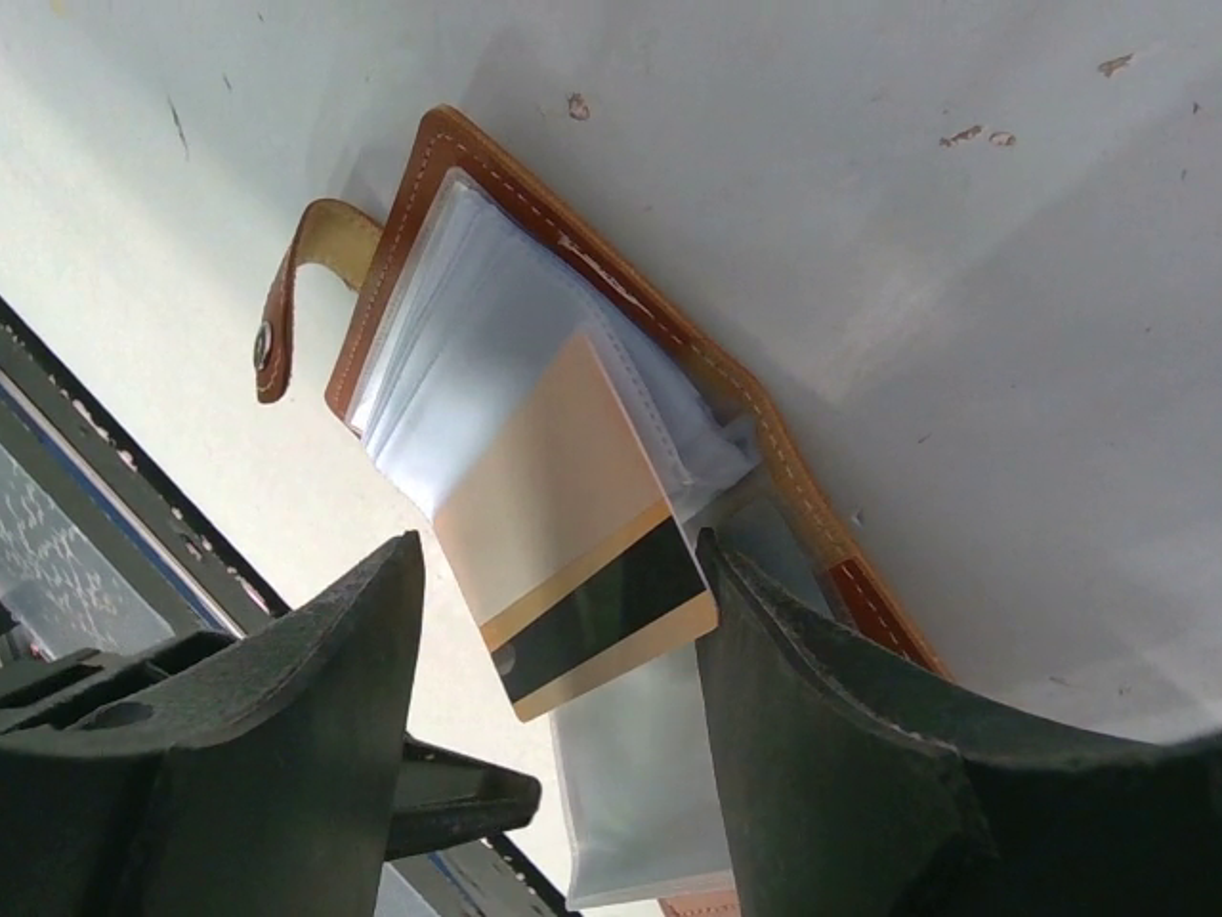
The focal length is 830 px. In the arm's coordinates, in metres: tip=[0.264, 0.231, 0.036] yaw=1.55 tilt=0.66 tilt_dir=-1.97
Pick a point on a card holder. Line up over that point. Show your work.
Card holder: at (363, 249)
Spot straight below the gripper: (555, 552)
Gap right in the image: about -0.063 m
Gap up in the image: about 0.035 m
Image right, in the arm's axes = (cos(yaw), sin(yaw)) = (cos(1.55), sin(1.55)) = (0.021, 1.000)
Image up, in the arm's axes = (-sin(yaw), cos(yaw)) = (-1.000, 0.021)
Move = gap right * image right + gap up * image up = -0.063 * (0.021, 1.000) + 0.035 * (-1.000, 0.021) = (-0.036, -0.062) m
New position = tip + move = (0.264, 0.231) + (-0.036, -0.062) = (0.228, 0.169) m
Length of the move = sqrt((-0.036)^2 + (-0.062)^2) = 0.072 m
Lined up before the move (within 0.02 m)? 0.072 >= 0.02, so no
